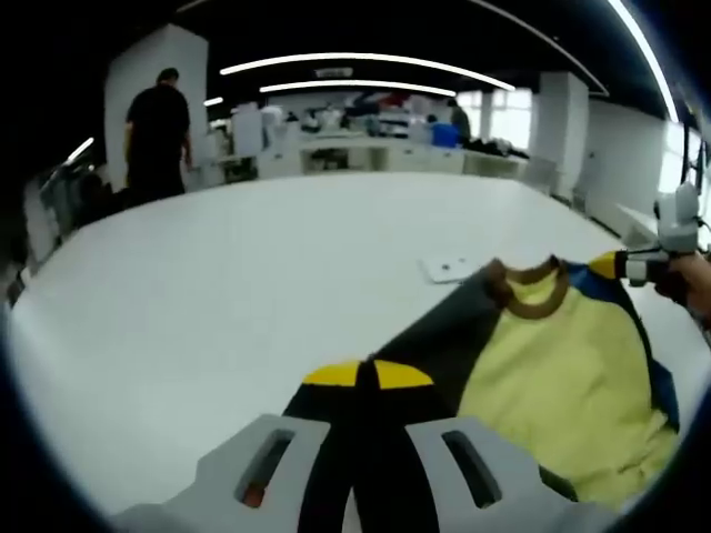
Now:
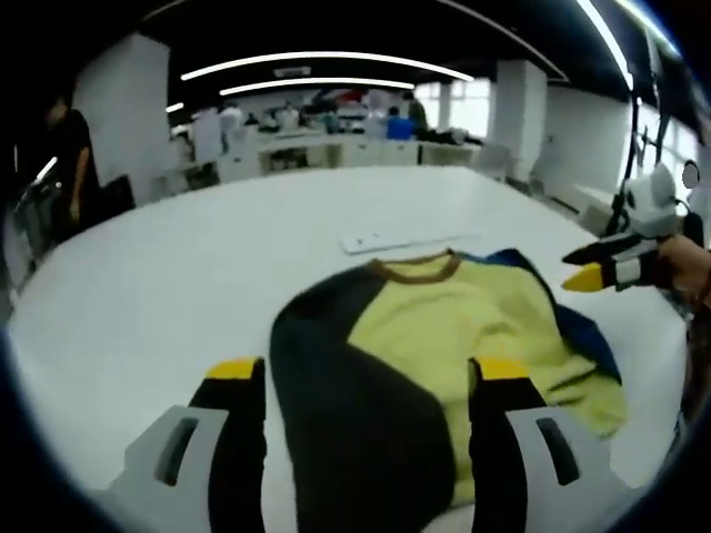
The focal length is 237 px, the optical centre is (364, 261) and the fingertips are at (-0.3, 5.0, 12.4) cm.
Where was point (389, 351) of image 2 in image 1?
[503, 420]
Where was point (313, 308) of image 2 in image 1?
[412, 356]
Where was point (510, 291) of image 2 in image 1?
[609, 333]
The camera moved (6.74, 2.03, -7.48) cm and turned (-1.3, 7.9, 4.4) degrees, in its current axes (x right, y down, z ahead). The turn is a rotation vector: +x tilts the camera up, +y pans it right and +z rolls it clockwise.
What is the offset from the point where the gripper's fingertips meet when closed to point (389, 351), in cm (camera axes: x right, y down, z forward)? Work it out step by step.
Same point in image 1: (503, 420)
Lens distortion: too large to triangulate
Depth by eye ≈ 20.7 cm
Right of the camera ≈ 2.3 cm
Down from the camera ≈ 8.3 cm
Offset = (right, down, depth) − fingertips = (2.3, 8.3, 20.7) − (-0.3, 5.0, 12.4) = (2.6, 3.3, 8.3) cm
Would the fingertips close on that exact spot? no
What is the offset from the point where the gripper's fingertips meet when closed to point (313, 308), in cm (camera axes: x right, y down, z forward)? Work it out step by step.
Same point in image 1: (412, 356)
Lens distortion: small
Corrected for the turn = (412, 356) rotated by (1.3, -7.9, -4.4) degrees = (385, 345)
Disparity in x = 385 − 313 = 72 px
Pixels from centre = 385 − 364 = 21 px
Depth = (focal length × move right − pixels from centre × move ahead) ÷ disparity = (237 × 6.74 − 21 × (-7.48)) ÷ 72 = (1597.38 − (-157.08)) ÷ 72 = 1754.46 ÷ 72 = 24.4 cm
Right of the camera ≈ -5.4 cm
Down from the camera ≈ 4.9 cm
Offset = (right, down, depth) − fingertips = (-5.4, 4.9, 24.4) − (-0.3, 5.0, 12.4) = (-5.1, -0.1, 12.0) cm
Would the fingertips close on that exact spot? no
